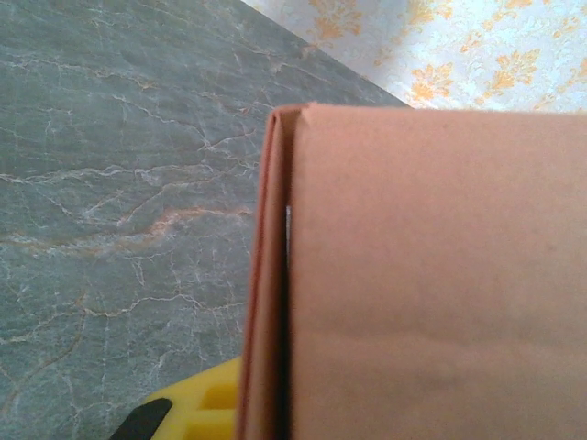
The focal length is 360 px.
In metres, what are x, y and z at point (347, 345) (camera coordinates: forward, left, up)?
(0.031, -0.005, -0.011)

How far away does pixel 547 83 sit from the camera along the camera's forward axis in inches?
16.89

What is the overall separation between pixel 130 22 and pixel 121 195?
143 millimetres

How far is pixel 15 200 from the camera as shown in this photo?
143 mm

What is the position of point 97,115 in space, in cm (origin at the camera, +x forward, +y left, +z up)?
(18.6, 9.9, 5.4)

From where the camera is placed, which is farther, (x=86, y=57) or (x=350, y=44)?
(x=350, y=44)

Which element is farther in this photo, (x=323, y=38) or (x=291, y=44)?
(x=323, y=38)

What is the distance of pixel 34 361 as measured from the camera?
0.393ft

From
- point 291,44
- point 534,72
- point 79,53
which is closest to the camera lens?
point 79,53

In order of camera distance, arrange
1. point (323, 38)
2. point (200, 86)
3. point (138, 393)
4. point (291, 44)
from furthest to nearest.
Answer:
point (323, 38) → point (291, 44) → point (200, 86) → point (138, 393)

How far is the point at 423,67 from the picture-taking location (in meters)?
0.409

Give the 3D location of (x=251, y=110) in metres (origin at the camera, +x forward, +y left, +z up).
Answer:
(0.262, 0.027, 0.080)

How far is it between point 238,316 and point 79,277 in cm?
6.9

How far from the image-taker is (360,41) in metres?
0.384

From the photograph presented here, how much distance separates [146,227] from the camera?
0.550ft

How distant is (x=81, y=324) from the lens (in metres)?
0.133

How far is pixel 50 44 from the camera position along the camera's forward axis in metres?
0.194

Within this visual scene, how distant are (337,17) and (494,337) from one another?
399mm

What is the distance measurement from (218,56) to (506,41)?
31.8cm

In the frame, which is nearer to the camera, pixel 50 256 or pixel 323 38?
pixel 50 256

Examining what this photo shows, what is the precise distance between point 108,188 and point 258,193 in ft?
0.277

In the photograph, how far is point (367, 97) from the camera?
15.31 inches

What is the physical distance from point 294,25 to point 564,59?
30.7 centimetres
